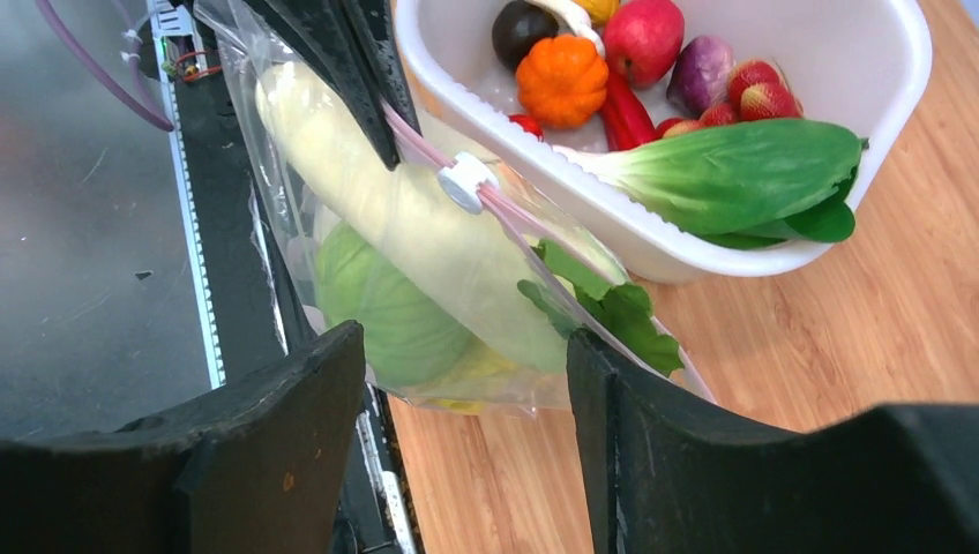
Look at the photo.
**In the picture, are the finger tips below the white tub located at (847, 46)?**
Yes

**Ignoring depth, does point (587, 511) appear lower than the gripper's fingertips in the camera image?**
Yes

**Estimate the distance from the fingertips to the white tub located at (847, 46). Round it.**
Approximately 42 centimeters

